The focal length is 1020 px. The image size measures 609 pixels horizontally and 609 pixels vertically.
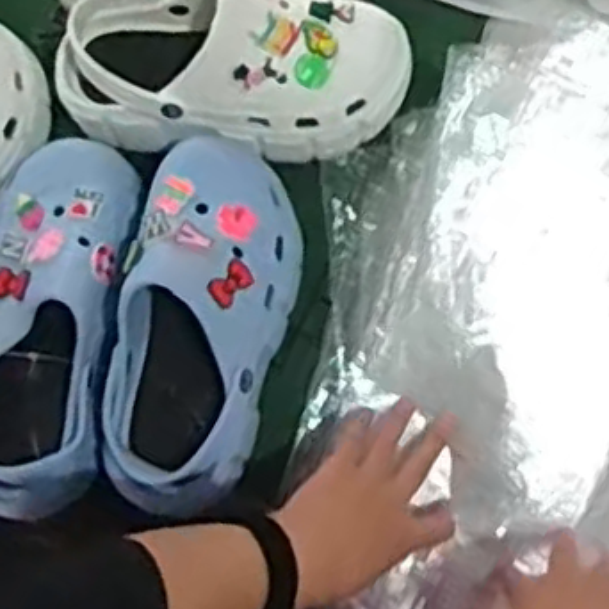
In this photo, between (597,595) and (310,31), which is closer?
(597,595)

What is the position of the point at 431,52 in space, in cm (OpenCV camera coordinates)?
(9.8, -19.4, 76.3)

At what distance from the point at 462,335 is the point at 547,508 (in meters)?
0.127

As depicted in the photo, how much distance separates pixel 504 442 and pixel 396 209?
17.5 cm

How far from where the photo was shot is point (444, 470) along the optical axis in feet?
2.288

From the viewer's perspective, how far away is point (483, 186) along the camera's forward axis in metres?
0.677

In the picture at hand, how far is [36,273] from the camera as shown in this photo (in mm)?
660

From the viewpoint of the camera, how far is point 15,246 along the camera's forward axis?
68.0 cm

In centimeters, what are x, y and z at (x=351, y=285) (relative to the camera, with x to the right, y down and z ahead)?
(3.4, -1.4, 71.8)

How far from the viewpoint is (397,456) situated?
2.190 ft

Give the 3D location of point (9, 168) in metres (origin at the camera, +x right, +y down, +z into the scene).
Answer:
(-0.207, -0.097, 0.722)

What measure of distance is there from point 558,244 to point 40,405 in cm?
35.3

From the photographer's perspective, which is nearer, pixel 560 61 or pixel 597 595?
pixel 597 595

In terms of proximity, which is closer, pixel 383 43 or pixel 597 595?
pixel 597 595

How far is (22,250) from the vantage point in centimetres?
67.4

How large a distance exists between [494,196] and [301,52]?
0.163 m

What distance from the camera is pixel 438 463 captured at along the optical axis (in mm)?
698

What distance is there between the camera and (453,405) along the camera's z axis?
2.260ft

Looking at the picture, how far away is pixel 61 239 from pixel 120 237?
0.041 m

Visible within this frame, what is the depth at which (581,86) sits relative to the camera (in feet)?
2.234

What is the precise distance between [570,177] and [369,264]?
0.151 metres
